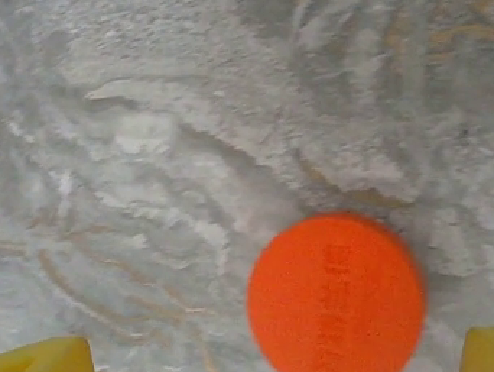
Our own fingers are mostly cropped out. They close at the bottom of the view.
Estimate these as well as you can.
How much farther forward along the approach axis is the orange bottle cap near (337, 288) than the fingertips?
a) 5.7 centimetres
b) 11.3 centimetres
a
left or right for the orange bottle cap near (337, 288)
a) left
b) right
b
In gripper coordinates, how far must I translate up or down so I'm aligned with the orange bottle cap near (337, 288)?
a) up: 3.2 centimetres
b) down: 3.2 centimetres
b
